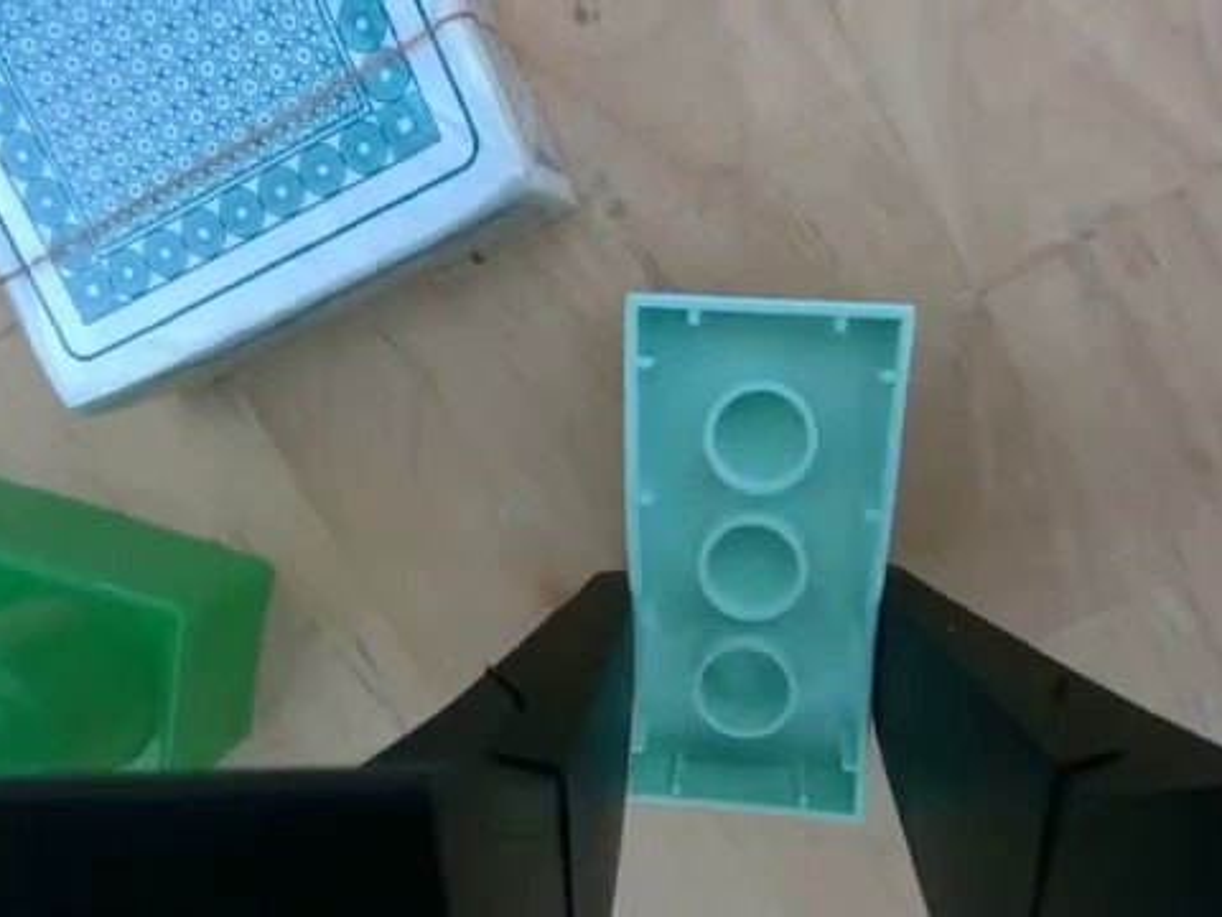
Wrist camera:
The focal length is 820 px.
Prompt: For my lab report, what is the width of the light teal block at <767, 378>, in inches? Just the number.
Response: 1.2

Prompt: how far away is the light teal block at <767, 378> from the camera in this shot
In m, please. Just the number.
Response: 0.094

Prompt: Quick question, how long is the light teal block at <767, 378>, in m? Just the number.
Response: 0.060

